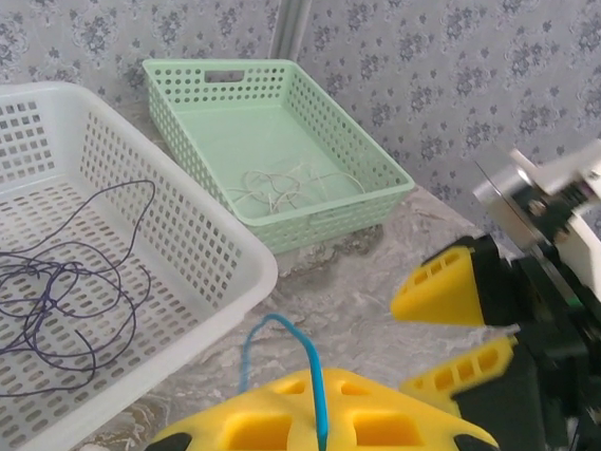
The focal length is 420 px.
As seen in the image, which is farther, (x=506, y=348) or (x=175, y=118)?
(x=175, y=118)

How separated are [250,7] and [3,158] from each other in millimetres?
486

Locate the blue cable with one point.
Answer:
(316, 371)

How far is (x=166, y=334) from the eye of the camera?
0.39 metres

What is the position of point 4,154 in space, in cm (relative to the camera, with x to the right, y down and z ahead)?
(-31.2, -7.4, 44.7)

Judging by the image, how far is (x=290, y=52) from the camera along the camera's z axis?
0.84m

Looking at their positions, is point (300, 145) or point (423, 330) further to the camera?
point (300, 145)

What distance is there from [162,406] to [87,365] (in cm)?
7.2

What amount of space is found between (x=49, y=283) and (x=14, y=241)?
0.233 ft

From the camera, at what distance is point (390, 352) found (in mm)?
448

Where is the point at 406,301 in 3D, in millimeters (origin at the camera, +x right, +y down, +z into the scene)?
(69, 50, 266)

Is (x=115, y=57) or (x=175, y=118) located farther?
(x=115, y=57)

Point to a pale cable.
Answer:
[279,188]

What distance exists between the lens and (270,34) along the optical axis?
81.9 cm

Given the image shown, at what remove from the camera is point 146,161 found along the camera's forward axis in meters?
0.42

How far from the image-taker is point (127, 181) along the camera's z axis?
0.45 meters

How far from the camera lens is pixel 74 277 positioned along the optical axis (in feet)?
1.34

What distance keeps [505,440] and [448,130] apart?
1.987 ft

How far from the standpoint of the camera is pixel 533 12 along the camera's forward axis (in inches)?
21.95
